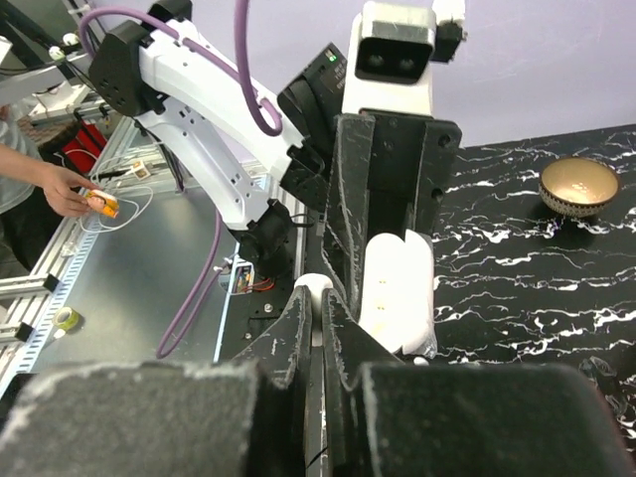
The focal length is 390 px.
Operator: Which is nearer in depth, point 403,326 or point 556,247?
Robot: point 403,326
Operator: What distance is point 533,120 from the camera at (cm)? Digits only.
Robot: 78.6
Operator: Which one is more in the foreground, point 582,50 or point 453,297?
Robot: point 453,297
